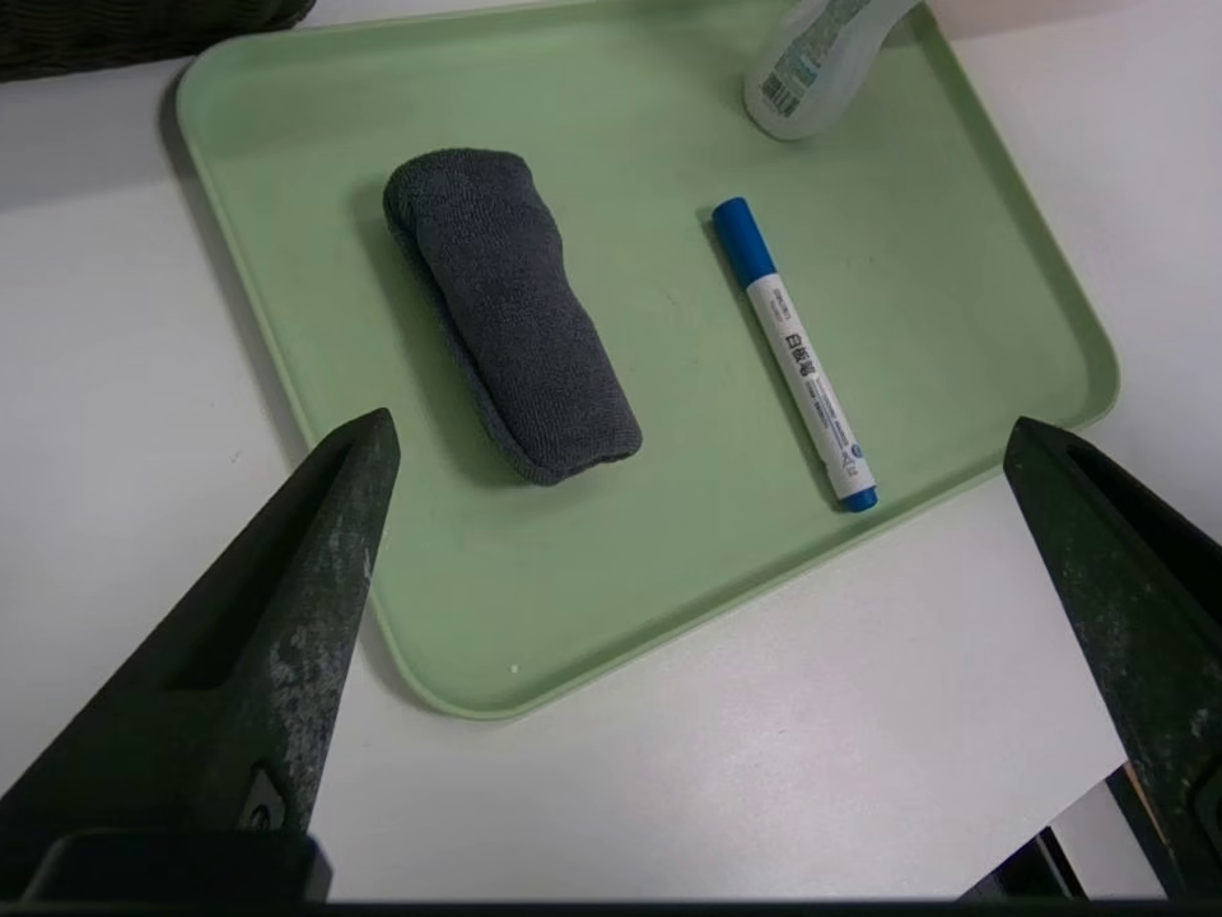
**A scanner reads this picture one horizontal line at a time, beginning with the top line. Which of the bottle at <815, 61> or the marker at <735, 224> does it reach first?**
The bottle

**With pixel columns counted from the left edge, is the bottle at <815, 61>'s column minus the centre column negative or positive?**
Positive

